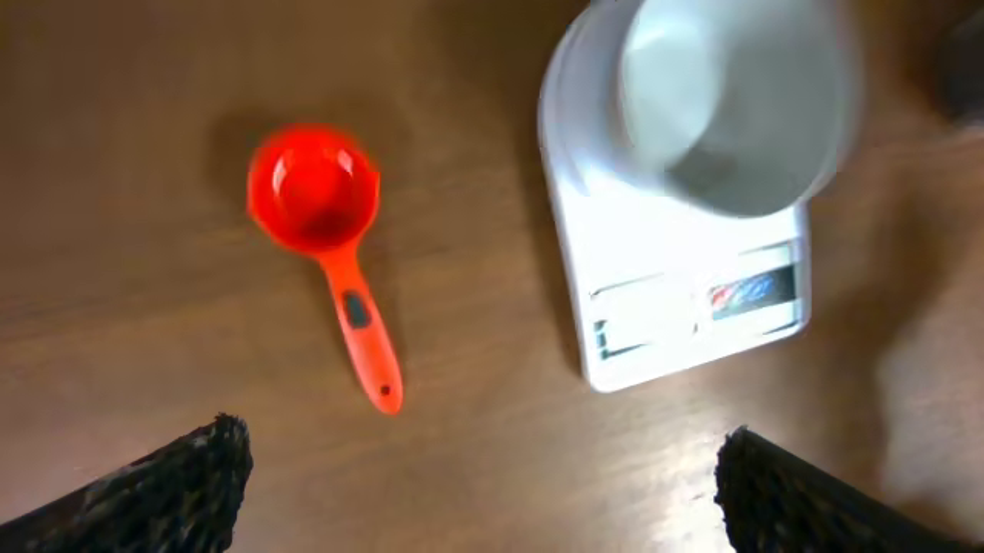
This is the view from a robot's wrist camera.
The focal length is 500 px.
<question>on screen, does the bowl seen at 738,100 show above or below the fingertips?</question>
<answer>above</answer>
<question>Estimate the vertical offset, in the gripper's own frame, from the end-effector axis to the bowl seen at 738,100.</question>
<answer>3.9 cm up</answer>
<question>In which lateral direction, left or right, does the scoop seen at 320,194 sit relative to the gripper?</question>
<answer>left</answer>
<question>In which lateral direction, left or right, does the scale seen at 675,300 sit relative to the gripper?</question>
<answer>right</answer>
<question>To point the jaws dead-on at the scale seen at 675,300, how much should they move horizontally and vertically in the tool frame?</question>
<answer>10.9 cm to the right and 7.1 cm down</answer>
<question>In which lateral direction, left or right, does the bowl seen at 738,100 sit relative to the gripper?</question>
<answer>right</answer>
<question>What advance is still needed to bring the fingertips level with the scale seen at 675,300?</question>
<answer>19.0 cm</answer>
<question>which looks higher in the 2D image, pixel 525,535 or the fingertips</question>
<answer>the fingertips</answer>
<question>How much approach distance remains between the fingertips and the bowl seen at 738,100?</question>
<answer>21.9 cm</answer>
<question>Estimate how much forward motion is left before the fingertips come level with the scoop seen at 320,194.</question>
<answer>17.8 cm</answer>
